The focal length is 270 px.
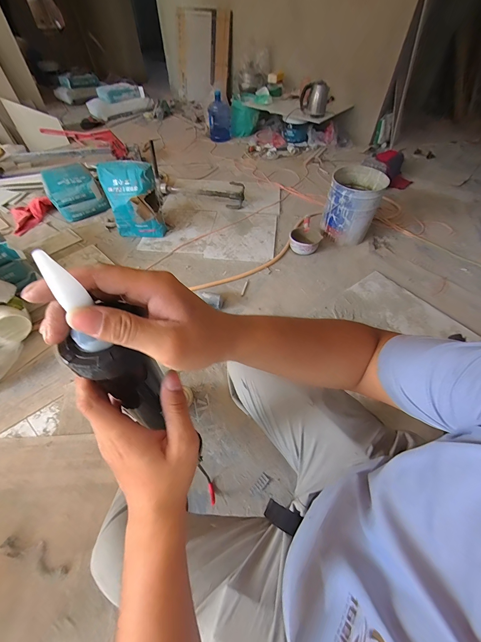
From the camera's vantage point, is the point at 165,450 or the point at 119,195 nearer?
the point at 165,450

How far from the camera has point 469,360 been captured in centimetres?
26.0

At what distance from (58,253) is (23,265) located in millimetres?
283

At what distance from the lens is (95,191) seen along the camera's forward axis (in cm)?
167.9

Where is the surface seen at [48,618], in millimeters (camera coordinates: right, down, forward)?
(-469, 728, 654)

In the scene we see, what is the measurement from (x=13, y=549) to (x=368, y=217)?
72.89 inches

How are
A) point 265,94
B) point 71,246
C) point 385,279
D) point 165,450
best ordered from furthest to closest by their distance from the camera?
point 265,94
point 71,246
point 385,279
point 165,450

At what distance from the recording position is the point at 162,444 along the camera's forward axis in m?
0.241

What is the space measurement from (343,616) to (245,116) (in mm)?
2983

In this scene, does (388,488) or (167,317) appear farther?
(388,488)

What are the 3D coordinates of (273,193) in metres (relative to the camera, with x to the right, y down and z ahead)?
(0.230, -0.873, 1.833)

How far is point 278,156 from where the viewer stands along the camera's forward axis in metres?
2.086

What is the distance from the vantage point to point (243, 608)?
38.6 centimetres

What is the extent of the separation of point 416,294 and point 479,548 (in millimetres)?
1378

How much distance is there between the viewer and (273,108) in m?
2.084

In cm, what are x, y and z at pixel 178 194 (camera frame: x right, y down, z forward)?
(-43.1, -87.8, 185.0)

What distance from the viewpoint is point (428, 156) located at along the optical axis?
217.8 cm

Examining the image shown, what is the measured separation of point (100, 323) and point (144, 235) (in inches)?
60.49

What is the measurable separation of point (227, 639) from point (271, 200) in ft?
6.314

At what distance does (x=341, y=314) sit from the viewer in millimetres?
1224

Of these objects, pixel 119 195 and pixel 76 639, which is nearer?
pixel 76 639

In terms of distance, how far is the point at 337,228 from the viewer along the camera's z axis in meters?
1.476

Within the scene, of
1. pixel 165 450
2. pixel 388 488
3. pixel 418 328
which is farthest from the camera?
pixel 418 328
